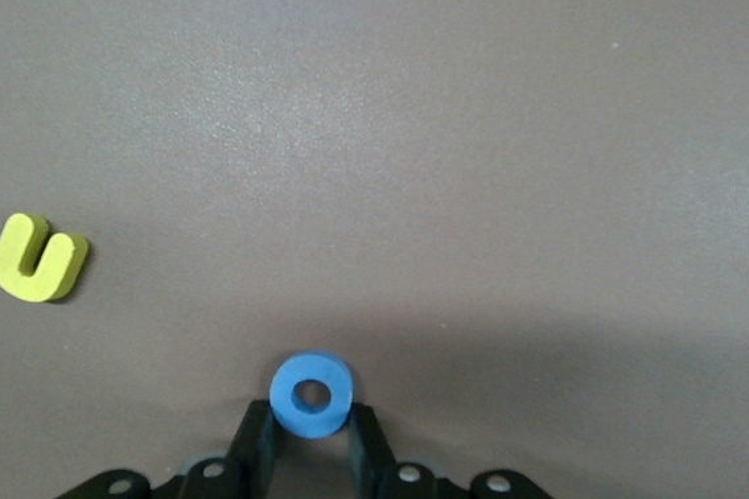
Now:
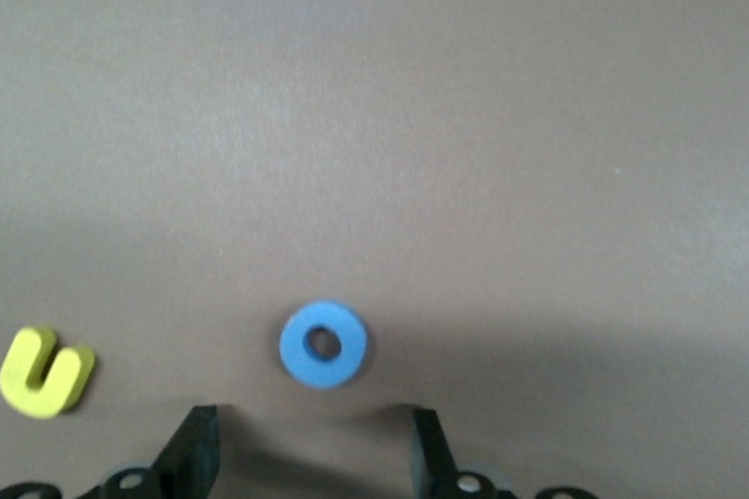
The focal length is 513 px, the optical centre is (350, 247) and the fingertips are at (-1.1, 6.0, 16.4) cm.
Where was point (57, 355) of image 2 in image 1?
[50, 240]
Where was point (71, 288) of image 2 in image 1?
[63, 177]
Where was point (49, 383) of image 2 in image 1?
[42, 268]
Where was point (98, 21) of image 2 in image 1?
out of view
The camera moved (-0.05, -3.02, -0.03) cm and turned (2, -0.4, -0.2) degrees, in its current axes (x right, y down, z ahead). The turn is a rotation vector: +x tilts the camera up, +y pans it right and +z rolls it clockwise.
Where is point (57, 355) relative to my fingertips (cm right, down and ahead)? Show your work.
Match in image 1: (50, 240)
Lens distortion: small
Corrected for the turn = (50, 240) rotated by (-2, 0.4, 0.2) degrees = (55, 257)
Disparity in y = 257 - 355 = -98 px
Pixels from centre = 257 - 247 = 10 px
Depth = (focal length * move down - pixels from centre * move ahead) / disparity = (513 * (-3.02) - 10 * (-0.03)) / (-98) = (-1549.26 - (-0.3)) / (-98) = -1548.96 / (-98) = 15.8 cm
Right of the camera = (x - centre x) * depth / focal length = (57 - 350) * 15.8 / 513 = -9.0 cm
Down from the camera = (y - centre y) * depth / focal length = (355 - 247) * 15.8 / 513 = 3.3 cm
Offset = (right, down, depth) - fingertips = (-9.0, 3.3, 15.8) - (-1.1, 6.0, 16.4) = (-7.9, -2.7, -0.6) cm
If I closed now, would that point be between the fingertips? no
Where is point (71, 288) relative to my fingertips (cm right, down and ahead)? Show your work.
Match in image 1: (63, 177)
Lens distortion: small
Corrected for the turn = (63, 177) rotated by (-2, 0.4, 0.2) degrees = (69, 194)
Disparity in y = 194 - 288 = -94 px
Pixels from centre = 194 - 247 = -53 px
Depth = (focal length * move down - pixels from centre * move ahead) / disparity = (513 * (-3.02) - (-53) * (-0.03)) / (-94) = (-1549.26 - 1.59) / (-94) = -1550.85 / (-94) = 16.5 cm
Right of the camera = (x - centre x) * depth / focal length = (71 - 350) * 16.5 / 513 = -9.0 cm
Down from the camera = (y - centre y) * depth / focal length = (288 - 247) * 16.5 / 513 = 1.3 cm
Offset = (right, down, depth) - fingertips = (-9.0, 1.3, 16.5) - (-1.1, 6.0, 16.4) = (-7.9, -4.7, 0.1) cm
If I closed now, would that point be between the fingertips? no
